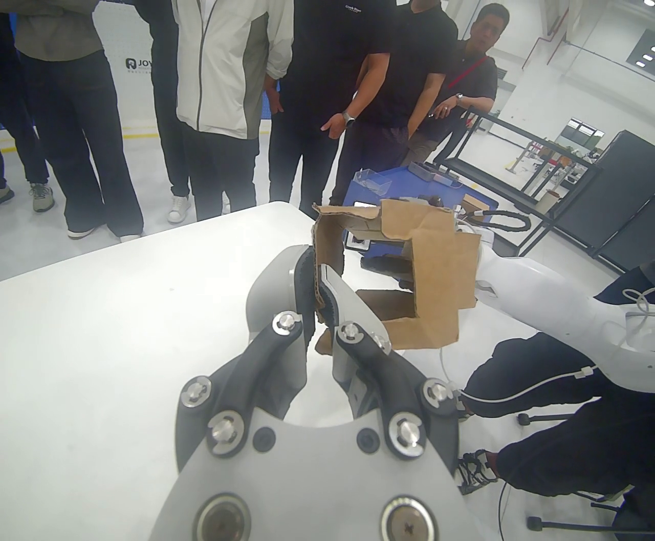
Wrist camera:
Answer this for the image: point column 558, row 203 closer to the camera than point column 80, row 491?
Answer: No
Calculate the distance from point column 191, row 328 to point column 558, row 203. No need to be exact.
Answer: 77 inches
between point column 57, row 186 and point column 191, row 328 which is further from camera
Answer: Point column 57, row 186
